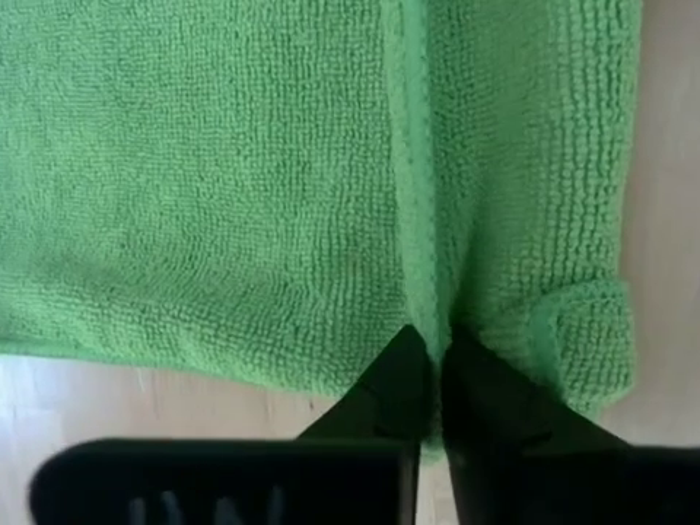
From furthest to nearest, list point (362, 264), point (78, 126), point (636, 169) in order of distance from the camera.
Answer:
1. point (78, 126)
2. point (362, 264)
3. point (636, 169)

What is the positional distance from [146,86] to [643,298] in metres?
0.14

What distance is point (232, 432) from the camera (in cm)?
15.0

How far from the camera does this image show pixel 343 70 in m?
0.12

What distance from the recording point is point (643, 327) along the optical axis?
0.10m

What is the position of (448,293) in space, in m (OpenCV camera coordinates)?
(0.022, 0.007, 0.105)

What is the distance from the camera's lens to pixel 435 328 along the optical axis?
0.10 meters

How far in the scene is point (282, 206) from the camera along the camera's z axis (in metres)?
0.13

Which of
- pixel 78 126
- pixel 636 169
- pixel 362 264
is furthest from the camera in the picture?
pixel 78 126

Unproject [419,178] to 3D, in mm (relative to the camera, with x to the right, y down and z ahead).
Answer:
(16, -19, 107)

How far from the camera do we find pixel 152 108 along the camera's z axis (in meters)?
0.14

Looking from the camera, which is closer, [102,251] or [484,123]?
[484,123]

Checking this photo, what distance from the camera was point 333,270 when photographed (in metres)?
0.12

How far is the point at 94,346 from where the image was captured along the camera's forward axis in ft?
0.50

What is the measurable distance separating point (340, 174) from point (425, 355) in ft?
0.18

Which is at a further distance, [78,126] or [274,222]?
[78,126]

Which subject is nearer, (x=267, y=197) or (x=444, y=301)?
(x=444, y=301)

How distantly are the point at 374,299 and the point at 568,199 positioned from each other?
51 mm

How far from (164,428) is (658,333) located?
150 mm

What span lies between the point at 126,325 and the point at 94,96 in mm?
70

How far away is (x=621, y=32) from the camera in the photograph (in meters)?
0.09

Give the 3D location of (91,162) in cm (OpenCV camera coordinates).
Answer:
(-8.0, -3.1, 15.3)
